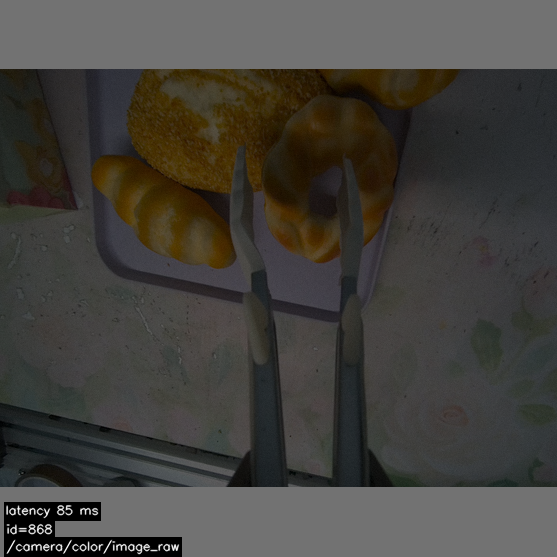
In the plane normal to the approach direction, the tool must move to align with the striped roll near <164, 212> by 0.11 m left and 0.06 m up.
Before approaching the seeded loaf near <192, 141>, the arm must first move 0.08 m left and 0.10 m up.
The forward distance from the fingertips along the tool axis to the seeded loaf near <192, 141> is 0.15 m.
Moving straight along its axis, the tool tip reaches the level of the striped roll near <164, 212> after 0.16 m.
